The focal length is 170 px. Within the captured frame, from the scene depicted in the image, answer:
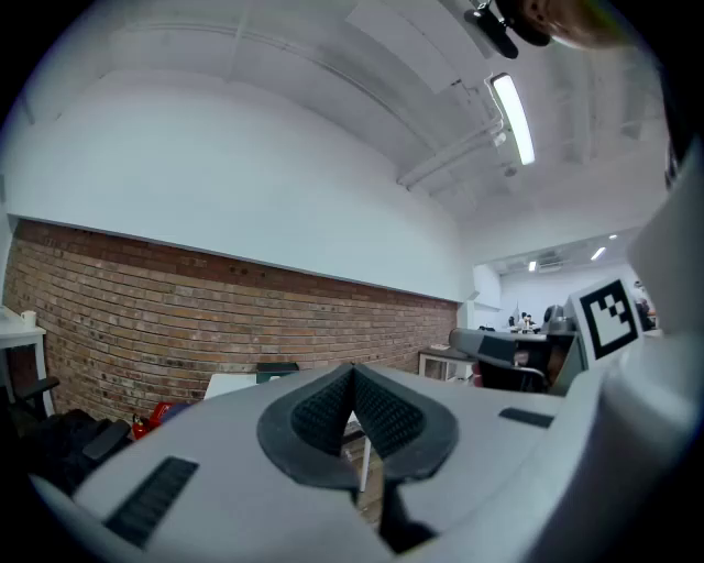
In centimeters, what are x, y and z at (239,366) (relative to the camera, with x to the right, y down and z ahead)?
(-67.3, 50.7, 82.1)

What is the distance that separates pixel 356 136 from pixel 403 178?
29.97 inches

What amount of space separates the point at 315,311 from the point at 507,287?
680.9 cm

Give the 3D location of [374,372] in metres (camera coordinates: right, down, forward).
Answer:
(0.014, 0.056, 0.095)

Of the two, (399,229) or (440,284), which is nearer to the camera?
(399,229)

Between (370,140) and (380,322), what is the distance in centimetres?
210.1

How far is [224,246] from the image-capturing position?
761 mm

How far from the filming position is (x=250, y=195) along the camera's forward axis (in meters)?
0.865

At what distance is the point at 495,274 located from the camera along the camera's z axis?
15.150ft

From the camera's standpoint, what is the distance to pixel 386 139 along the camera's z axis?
1.618 meters

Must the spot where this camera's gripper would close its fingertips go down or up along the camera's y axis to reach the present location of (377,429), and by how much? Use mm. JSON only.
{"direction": "down", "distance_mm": 29}

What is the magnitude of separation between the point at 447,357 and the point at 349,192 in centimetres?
191.2

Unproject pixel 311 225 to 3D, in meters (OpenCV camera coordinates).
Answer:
(-0.277, -0.389, 1.099)

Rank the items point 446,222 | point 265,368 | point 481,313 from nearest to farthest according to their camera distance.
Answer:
point 265,368 < point 446,222 < point 481,313

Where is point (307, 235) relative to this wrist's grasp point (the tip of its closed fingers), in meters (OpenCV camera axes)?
(-0.305, -0.364, 0.960)

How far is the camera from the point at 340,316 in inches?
51.23

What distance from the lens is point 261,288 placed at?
0.980 metres

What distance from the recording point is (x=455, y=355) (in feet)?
4.998

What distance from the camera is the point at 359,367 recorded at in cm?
10.1

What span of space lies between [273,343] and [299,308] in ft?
0.957

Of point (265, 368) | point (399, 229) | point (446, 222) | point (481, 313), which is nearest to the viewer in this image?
point (265, 368)

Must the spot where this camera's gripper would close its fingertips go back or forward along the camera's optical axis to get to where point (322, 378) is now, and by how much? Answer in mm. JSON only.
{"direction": "back", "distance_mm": 22}

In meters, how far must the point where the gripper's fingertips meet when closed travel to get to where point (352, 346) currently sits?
1.306

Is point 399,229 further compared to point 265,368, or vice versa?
point 399,229

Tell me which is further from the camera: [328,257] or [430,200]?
[430,200]

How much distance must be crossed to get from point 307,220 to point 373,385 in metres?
1.155

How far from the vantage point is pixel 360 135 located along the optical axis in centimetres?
157.6
